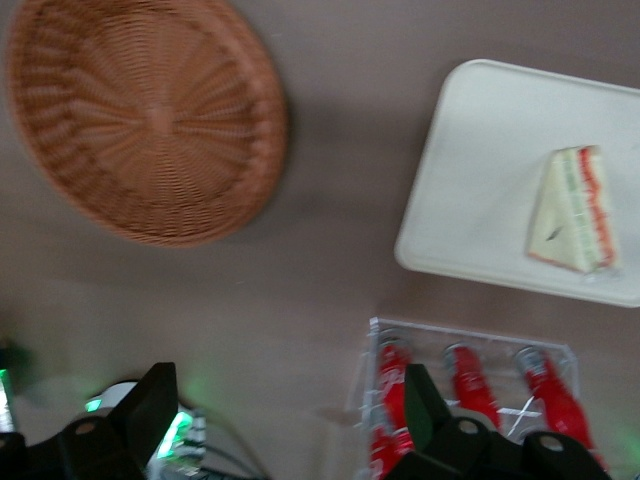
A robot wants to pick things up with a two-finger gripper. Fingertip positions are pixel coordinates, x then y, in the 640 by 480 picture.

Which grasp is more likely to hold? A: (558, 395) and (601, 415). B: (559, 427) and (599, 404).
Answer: B

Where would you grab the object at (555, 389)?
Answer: [[534, 424], [595, 416]]

